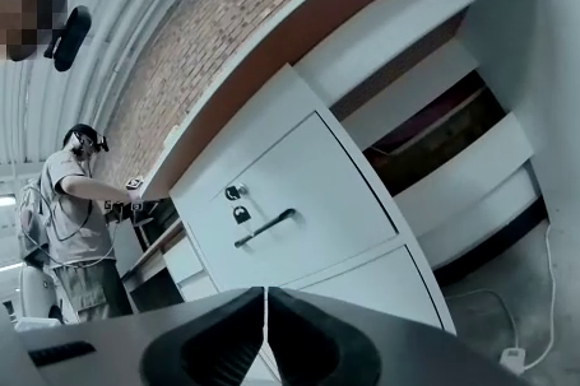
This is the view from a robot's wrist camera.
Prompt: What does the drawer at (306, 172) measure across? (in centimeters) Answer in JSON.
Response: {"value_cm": 17.2}

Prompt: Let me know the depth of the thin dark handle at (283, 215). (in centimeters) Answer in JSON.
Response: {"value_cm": 24.1}

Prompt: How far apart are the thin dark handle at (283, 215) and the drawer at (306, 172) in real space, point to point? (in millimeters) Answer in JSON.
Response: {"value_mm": 61}

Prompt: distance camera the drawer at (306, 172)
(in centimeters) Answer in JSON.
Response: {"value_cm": 23.4}

